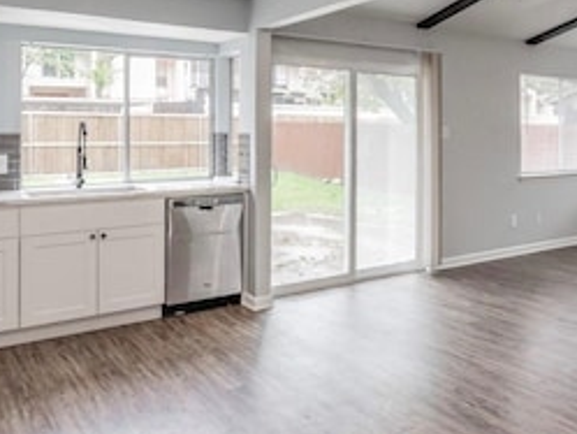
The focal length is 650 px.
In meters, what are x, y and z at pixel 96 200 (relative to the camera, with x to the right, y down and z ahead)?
(-1.25, -0.13, 4.76)

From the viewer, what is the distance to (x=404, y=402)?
3388 millimetres

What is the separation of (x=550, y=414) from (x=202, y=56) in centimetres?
419

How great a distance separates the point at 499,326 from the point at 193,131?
3.14 meters

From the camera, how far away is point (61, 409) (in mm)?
3596

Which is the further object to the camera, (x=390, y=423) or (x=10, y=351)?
(x=10, y=351)

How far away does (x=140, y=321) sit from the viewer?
5.07 meters

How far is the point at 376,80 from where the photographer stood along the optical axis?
6.04 metres

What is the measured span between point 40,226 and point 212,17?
1923 millimetres

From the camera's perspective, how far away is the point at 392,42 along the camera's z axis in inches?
232

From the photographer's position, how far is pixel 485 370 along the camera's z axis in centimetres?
376

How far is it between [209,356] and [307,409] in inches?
41.5

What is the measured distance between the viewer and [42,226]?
4608 mm

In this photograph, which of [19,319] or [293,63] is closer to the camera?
[19,319]

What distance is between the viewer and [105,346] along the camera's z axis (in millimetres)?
4571

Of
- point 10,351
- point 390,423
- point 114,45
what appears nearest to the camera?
point 390,423

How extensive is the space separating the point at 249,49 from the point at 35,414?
9.78 ft

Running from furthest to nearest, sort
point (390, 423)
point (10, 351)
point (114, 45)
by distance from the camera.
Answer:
point (114, 45), point (10, 351), point (390, 423)

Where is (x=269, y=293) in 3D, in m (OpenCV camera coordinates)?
(-0.10, 0.60, 5.40)

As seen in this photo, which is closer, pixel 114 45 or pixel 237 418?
pixel 237 418

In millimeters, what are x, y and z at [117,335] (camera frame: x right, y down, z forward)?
(-1111, 791, 4806)

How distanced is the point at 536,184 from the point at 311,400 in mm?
4748

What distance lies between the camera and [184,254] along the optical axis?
5135 mm
